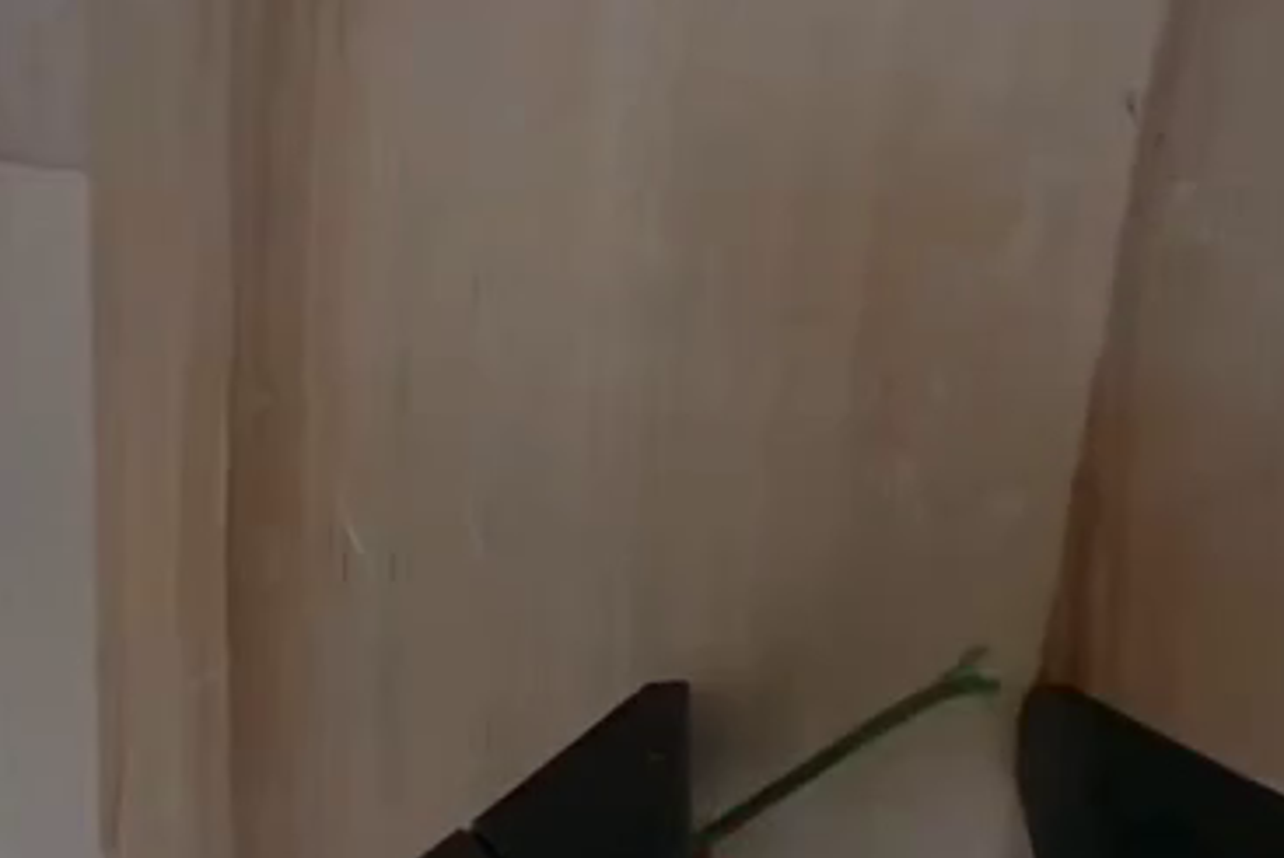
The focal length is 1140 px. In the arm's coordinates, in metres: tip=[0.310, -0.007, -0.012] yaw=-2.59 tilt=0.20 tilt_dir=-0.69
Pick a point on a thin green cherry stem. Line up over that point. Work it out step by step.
Thin green cherry stem: at (858, 733)
Where the gripper would land: (860, 738)
Offset right in the picture ≈ 0.000 m
Offset up in the picture ≈ 0.001 m
Picture right, in the arm's axes = (cos(yaw), sin(yaw)) = (cos(-2.59), sin(-2.59)) = (-0.852, -0.524)
Picture up, in the arm's axes = (-sin(yaw), cos(yaw)) = (0.524, -0.852)
Move = offset right × picture right + offset up × picture up = 0.000 × (-0.852, -0.524) + 0.001 × (0.524, -0.852) = (0.001, -0.001) m
New position = tip + move = (0.310, -0.007) + (0.001, -0.001) = (0.311, -0.008) m
Length of the move = √(0.001² + (-0.001)²) = 0.001 m
Lined up before moving (within 0.02 m)? 0.001 < 0.02, so yes
